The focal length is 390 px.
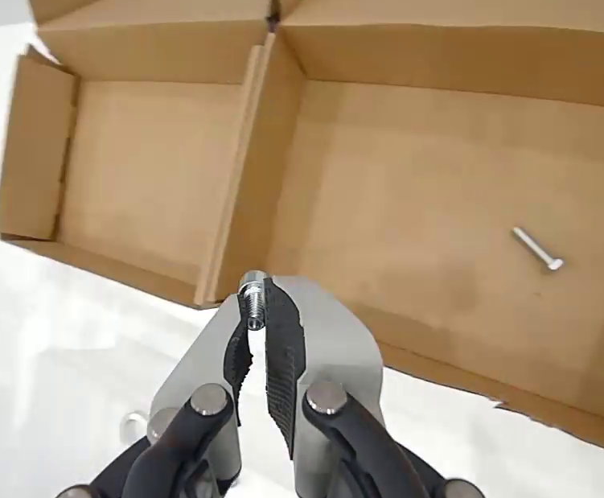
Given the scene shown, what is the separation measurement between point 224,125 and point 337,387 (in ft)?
1.177

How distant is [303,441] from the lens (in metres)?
0.081

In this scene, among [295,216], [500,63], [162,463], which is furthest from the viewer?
[295,216]

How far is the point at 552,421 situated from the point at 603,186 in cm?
16.2

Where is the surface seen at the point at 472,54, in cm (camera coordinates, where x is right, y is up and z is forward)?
(11.0, 12.7, 27.0)

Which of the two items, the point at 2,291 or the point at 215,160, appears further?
the point at 2,291

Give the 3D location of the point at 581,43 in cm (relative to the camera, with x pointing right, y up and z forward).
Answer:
(15.9, 11.8, 23.1)

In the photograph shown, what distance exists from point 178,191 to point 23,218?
8.12 inches

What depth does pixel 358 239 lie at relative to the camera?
0.334m

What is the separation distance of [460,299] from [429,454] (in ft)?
0.422

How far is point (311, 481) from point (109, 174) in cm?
45.9

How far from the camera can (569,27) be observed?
22.6cm

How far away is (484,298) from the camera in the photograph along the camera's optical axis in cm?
28.8

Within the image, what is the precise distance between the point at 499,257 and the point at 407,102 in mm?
143

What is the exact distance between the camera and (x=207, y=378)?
0.297 feet

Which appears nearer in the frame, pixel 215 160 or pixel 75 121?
pixel 215 160

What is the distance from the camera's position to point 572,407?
0.253m

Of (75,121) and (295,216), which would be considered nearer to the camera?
(295,216)

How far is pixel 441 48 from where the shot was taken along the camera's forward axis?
276 millimetres

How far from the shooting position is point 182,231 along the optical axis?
0.405 metres

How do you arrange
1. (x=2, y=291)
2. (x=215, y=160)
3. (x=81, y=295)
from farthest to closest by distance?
(x=2, y=291) → (x=81, y=295) → (x=215, y=160)

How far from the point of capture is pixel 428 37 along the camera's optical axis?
0.886 feet

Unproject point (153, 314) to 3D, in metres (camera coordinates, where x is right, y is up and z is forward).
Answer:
(-0.169, -0.073, 0.415)
